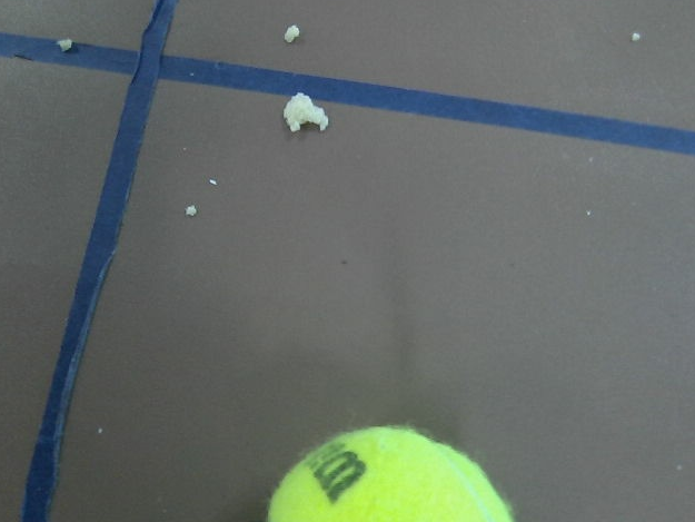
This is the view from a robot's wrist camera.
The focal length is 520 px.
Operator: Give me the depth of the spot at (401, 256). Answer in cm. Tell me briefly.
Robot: I'd say 18.4 cm.
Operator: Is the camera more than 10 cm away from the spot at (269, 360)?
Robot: yes
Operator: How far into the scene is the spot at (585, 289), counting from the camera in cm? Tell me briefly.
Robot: Approximately 18.4 cm.
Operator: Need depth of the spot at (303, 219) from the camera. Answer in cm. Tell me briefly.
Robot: Close to 18.5 cm.
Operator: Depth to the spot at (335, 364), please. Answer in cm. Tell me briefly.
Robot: That's 17.4 cm.
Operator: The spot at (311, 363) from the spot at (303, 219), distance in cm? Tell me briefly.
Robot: Just about 5.1 cm.
